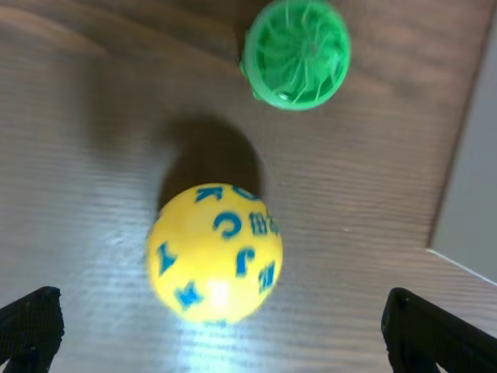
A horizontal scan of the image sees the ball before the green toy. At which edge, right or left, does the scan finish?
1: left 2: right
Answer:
2: right
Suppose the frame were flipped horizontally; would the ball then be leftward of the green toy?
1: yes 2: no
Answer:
2: no
